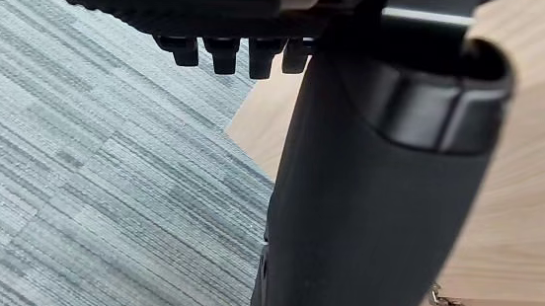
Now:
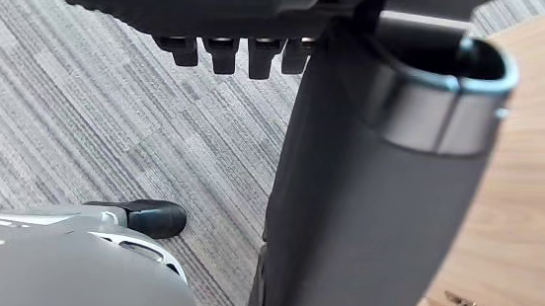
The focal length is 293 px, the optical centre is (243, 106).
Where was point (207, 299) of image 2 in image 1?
out of view
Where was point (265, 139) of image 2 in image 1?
[174, 186]
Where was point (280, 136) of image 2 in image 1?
[191, 177]
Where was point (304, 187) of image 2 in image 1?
on the gripper
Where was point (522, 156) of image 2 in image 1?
hidden
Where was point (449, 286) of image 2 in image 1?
hidden
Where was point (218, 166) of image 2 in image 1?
[123, 236]
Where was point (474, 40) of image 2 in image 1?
on the gripper
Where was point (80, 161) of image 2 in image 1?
out of view
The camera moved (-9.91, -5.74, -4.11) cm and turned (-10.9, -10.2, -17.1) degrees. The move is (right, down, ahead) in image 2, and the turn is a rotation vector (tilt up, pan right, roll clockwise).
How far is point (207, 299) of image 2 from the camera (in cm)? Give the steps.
In image 1: out of view, so can't triangulate
Estimated depth ≈ 55.2 cm
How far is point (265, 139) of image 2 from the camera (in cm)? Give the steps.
In image 1: (174, 186)
Lens distortion: small
Corrected for the turn = (174, 186) rotated by (10.9, 10.2, 17.1) degrees = (217, 113)
Parallax in x = 217 - 265 = -48 px
Pixels from centre = 217 - 243 = -26 px
Depth = (focal length * move right - pixels from centre * move ahead) / parallax = (293 * (-9.91) - (-26) * (-4.11)) / (-48) = (-2903.63 - 106.86) / (-48) = -3010.49 / (-48) = 62.7 cm
